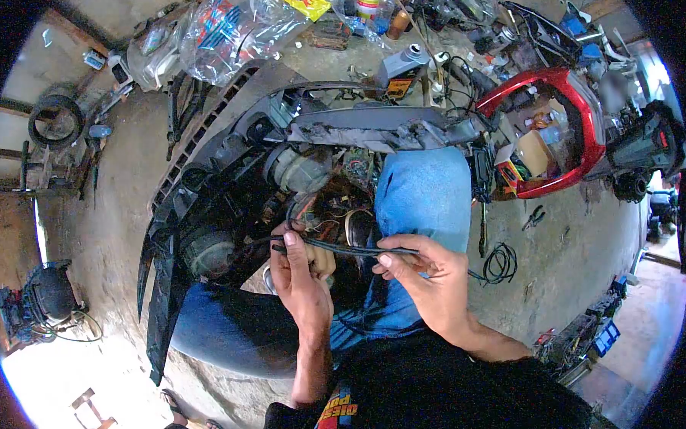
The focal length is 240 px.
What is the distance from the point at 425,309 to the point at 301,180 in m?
0.194

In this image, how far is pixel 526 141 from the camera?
0.588 metres

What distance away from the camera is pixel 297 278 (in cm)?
25.0

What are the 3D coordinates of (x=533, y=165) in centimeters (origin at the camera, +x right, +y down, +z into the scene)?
(66.3, -17.5, 60.1)

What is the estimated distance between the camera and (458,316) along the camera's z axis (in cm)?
23.0

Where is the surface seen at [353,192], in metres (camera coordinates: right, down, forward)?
(0.030, -0.062, 0.645)

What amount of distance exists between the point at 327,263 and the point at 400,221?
0.105 m

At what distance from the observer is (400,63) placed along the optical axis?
18.38 inches

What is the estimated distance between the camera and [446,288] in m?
0.226

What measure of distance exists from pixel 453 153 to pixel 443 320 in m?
0.190

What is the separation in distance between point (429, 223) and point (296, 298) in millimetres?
174

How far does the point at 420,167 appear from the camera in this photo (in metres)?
0.236

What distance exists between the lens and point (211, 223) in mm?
227

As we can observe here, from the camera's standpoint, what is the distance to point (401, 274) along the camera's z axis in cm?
25.0

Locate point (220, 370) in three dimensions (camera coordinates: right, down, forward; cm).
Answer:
(-50.2, 63.8, 70.4)

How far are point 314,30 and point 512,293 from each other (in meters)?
1.166

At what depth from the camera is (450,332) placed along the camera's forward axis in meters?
0.235
